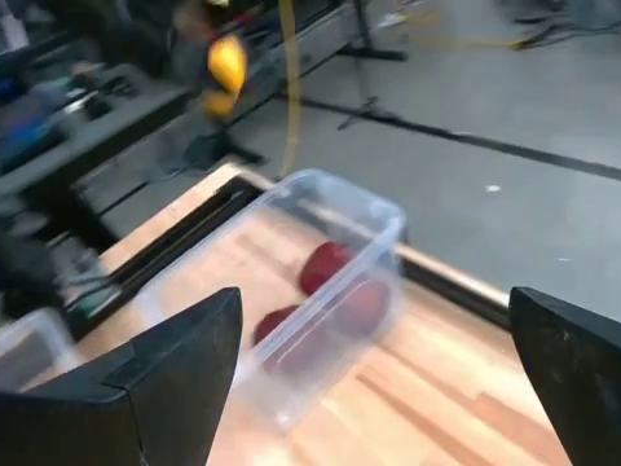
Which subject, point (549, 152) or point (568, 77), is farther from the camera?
point (568, 77)

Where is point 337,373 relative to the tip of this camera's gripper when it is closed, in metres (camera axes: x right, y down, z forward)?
(0.011, 0.139, 0.361)

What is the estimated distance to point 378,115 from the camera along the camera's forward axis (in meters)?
2.740

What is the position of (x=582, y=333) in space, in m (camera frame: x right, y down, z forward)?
(0.051, 0.019, 0.075)

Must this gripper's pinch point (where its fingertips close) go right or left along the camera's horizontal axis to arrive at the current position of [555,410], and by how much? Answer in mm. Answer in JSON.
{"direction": "right", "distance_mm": 32}

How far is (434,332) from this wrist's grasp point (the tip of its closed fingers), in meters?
0.397

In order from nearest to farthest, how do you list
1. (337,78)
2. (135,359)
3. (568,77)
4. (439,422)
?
(135,359) → (439,422) → (568,77) → (337,78)

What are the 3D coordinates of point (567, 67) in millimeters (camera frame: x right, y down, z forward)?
(1546, -996, 2386)

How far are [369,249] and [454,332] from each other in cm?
16.2

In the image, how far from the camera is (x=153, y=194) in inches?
116.93

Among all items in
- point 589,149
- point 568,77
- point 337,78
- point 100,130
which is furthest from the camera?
point 337,78

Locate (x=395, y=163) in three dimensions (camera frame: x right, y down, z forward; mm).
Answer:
(472, -383, 2290)

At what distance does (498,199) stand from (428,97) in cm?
115.1

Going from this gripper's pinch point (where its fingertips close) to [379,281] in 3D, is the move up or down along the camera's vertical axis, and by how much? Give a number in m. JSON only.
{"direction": "down", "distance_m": 0.031}

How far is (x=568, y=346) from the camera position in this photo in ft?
0.258

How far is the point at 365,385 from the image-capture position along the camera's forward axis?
459mm

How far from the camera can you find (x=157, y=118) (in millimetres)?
1001

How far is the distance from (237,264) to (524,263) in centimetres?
125.8

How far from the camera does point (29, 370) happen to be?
2.021 ft

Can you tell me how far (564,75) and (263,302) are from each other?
8.377ft

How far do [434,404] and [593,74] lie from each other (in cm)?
260.3

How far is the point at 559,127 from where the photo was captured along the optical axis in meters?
2.027

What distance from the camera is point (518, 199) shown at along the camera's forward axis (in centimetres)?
177.5

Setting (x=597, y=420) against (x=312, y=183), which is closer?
(x=597, y=420)

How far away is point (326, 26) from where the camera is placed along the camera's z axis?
4.269 m

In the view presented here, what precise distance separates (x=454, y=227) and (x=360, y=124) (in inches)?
47.61

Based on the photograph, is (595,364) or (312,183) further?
(312,183)
